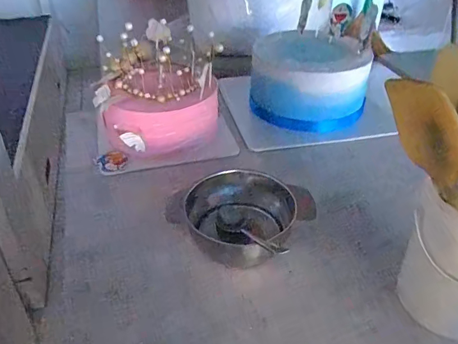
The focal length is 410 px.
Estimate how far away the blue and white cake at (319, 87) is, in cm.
71.7
